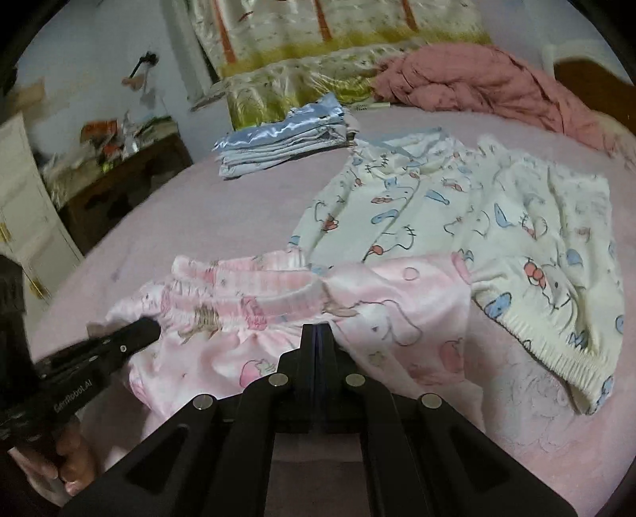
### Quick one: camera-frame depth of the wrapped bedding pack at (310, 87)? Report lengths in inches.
39.2 inches

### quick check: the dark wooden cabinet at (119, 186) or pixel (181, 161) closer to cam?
the dark wooden cabinet at (119, 186)

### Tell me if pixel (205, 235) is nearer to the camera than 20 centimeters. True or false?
false

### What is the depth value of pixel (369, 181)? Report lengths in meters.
0.269 meters

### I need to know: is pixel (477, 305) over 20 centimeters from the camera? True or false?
false

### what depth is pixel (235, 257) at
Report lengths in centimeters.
23.5 centimeters

